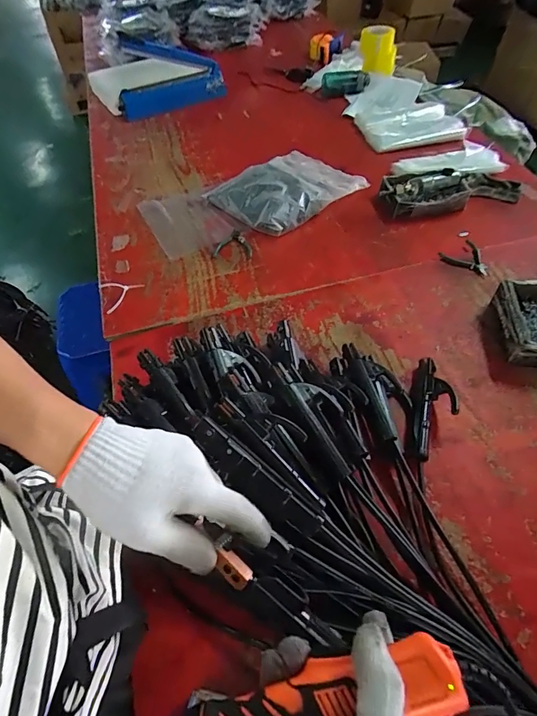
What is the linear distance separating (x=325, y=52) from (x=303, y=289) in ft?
4.080

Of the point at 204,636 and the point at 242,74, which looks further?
the point at 242,74

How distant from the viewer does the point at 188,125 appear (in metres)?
1.433

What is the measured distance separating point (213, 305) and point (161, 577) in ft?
1.765

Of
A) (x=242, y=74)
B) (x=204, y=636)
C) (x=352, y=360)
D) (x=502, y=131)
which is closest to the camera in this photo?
(x=204, y=636)

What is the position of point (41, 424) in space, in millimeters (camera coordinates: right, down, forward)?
(-167, 49, 295)

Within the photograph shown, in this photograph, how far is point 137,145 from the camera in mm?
1360

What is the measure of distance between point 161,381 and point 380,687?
506mm

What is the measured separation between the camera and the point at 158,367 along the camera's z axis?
655 millimetres

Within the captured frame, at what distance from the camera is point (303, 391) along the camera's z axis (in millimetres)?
620

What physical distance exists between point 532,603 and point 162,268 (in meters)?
0.928

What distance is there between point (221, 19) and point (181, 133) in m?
0.835

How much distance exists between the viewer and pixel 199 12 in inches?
71.10

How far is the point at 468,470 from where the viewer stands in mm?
644

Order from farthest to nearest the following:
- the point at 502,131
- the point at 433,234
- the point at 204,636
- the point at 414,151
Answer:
1. the point at 502,131
2. the point at 414,151
3. the point at 433,234
4. the point at 204,636

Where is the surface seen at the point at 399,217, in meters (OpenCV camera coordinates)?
(0.337, -0.363, 1.036)

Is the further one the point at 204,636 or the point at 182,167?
the point at 182,167

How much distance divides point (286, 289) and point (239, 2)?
5.843 feet

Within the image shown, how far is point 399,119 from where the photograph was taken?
4.276ft

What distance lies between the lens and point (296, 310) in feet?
2.870

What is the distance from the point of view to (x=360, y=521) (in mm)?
579

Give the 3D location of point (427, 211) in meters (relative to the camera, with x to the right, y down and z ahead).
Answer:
(0.412, -0.380, 1.042)

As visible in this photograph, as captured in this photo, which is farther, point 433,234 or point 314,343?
point 433,234
